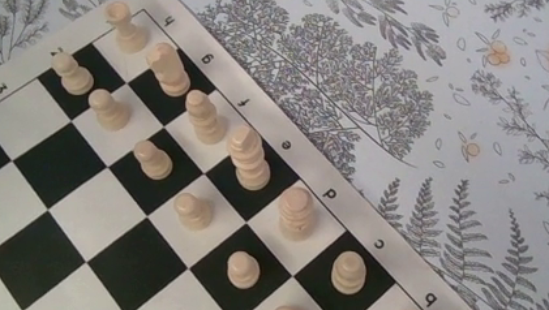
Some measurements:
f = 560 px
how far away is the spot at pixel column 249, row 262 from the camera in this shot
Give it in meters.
0.271 meters
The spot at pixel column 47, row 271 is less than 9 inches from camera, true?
no
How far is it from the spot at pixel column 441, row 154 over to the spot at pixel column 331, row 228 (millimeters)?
75 millimeters
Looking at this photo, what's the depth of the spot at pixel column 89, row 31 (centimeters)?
35.1 centimeters
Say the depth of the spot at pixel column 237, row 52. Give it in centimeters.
34.0 centimeters
